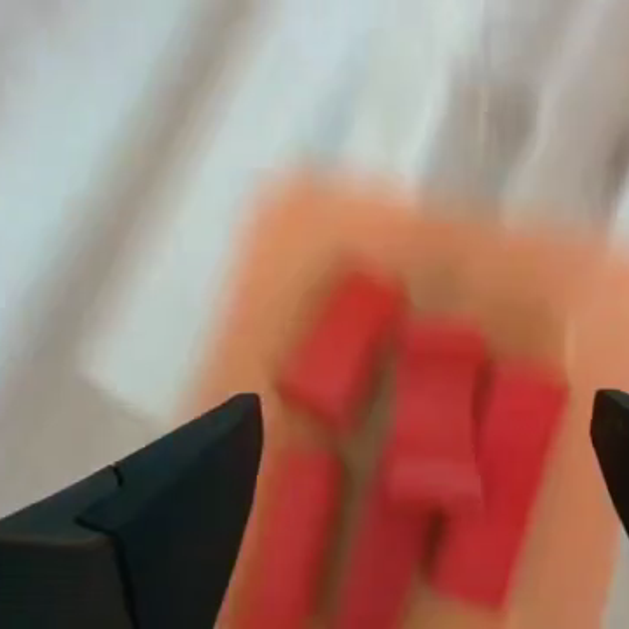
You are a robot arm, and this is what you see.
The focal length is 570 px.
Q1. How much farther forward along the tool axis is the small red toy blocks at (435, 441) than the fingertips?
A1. About 0.069m

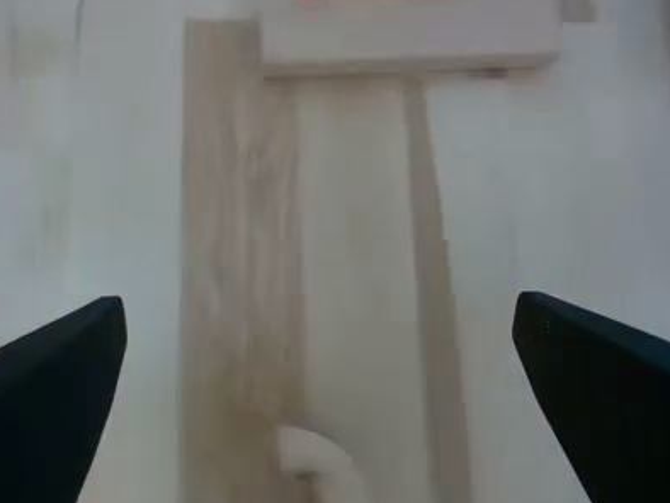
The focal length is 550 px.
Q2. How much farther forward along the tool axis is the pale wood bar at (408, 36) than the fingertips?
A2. About 0.137m

